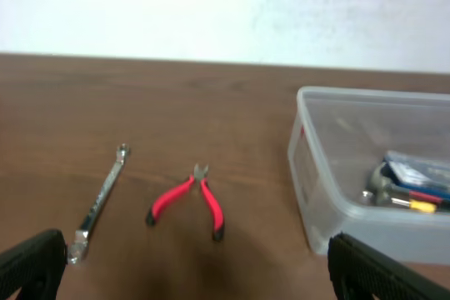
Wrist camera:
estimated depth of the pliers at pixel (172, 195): 32.3 centimetres
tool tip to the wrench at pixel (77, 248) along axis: 13.6 centimetres
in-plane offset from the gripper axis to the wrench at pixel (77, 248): 12.5 centimetres left; 14.3 centimetres down
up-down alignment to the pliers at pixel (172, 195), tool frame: 11.8 centimetres down
